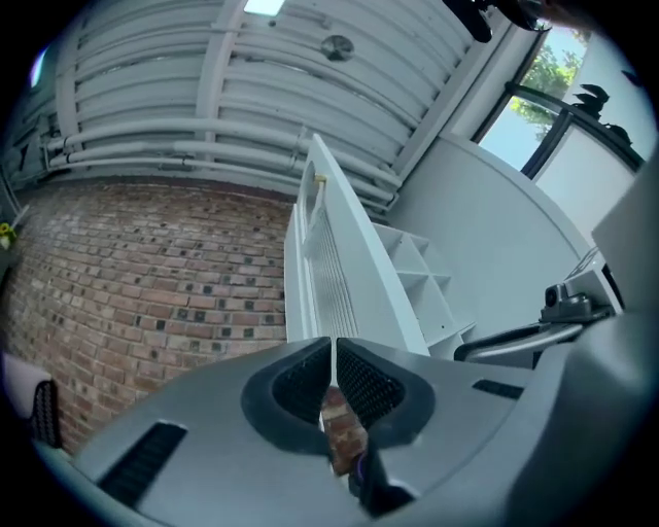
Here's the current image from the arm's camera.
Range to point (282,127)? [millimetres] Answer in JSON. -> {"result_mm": 1068}
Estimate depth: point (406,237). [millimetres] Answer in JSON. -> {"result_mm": 922}
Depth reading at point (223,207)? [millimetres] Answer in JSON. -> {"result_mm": 863}
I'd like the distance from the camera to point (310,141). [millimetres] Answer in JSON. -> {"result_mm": 937}
